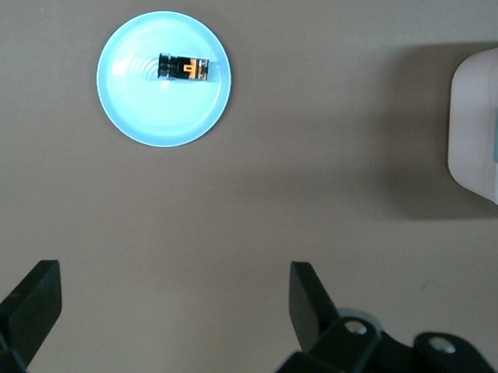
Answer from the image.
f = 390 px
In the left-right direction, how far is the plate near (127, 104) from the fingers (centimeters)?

left 9.3

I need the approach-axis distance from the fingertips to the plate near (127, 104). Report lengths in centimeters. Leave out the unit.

39.8

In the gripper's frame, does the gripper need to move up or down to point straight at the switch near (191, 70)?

up

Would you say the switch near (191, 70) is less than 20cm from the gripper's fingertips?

No

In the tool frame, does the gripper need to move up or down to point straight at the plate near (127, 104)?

up

